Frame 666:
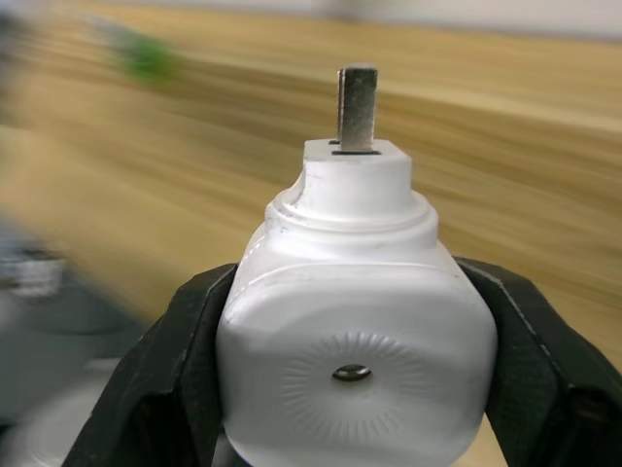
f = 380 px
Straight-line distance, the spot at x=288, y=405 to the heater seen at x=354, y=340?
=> 0.020 meters
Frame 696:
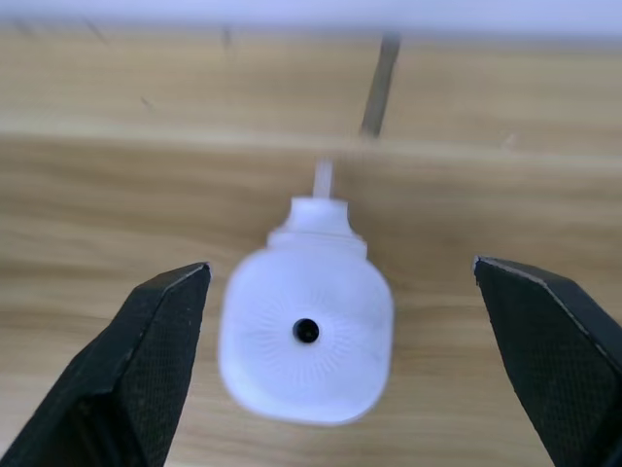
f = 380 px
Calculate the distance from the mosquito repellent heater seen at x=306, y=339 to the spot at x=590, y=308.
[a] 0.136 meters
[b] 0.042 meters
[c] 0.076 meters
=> c
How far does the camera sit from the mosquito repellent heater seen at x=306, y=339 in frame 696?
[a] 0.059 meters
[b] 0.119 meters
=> b
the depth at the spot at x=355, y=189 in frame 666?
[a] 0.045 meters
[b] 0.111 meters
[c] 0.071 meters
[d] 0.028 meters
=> c
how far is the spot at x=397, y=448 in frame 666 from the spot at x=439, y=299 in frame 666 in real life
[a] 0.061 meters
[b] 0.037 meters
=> b
